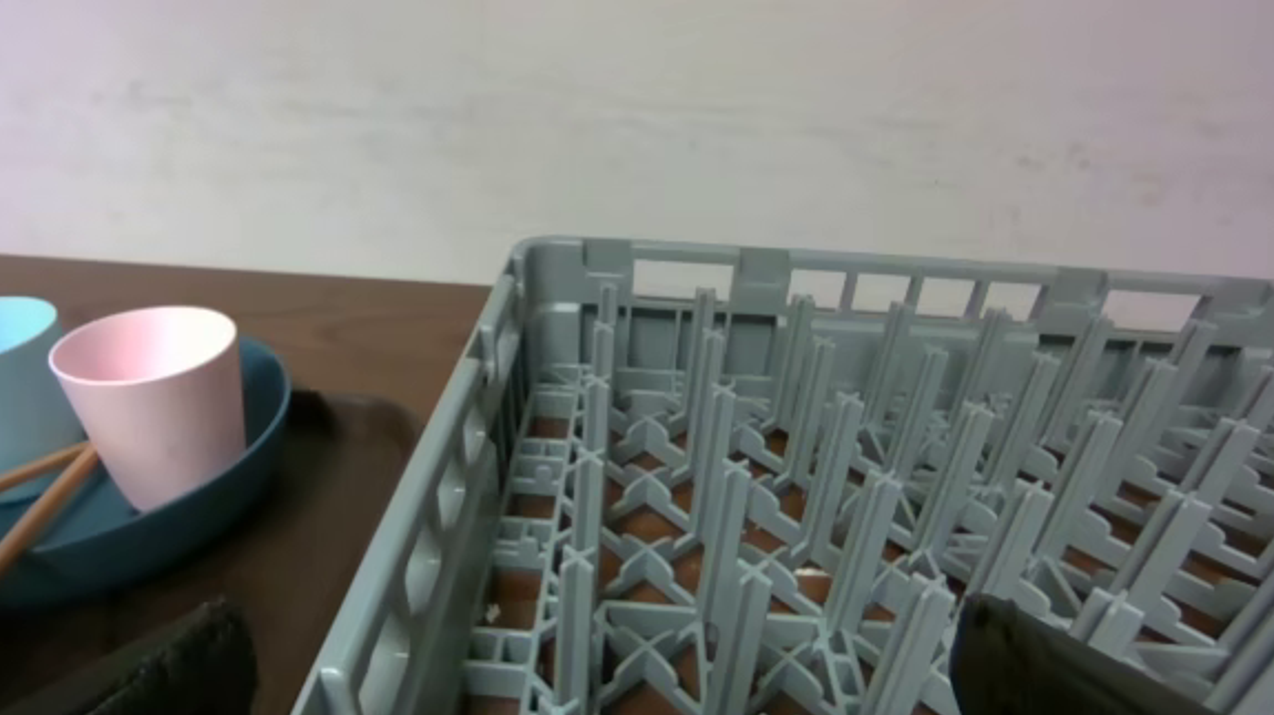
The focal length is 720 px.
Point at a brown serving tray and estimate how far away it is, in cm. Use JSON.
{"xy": [280, 565], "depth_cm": 32.7}
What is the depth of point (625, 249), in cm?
41.7
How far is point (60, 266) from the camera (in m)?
0.616
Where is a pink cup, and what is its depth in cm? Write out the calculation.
Pixel: (162, 421)
Edge pixels: (86, 433), (237, 357)
Apparent size = √((237 − 86)² + (433 − 357)²) = 169 px
Actual size ≈ 7.0 cm
Distance from the camera = focal length × actual size ÷ apparent size = 720 × 7.0 ÷ 169 = 29.8 cm
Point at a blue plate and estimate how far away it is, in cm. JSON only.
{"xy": [109, 545], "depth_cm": 28.1}
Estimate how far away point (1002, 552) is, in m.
0.267
